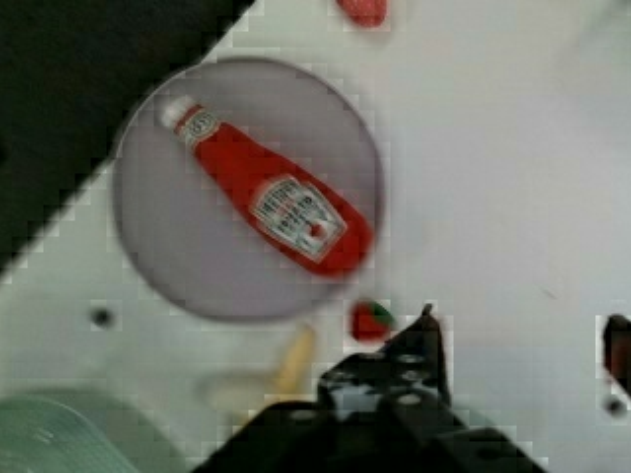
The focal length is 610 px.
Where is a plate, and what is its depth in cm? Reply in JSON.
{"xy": [166, 245], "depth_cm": 50.1}
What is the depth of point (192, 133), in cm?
47.9
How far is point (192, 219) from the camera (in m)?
0.501
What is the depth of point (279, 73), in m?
0.500
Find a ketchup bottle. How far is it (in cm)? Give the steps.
Pixel: (267, 202)
Edges: (163, 113), (361, 261)
Size in the image = sqrt((361 - 163)^2 + (261 - 113)^2) = 247 px
Physical size: about 19.7 cm
Depth = focal length * physical size / size in the image = 610 * 19.7 / 247 = 48.7 cm
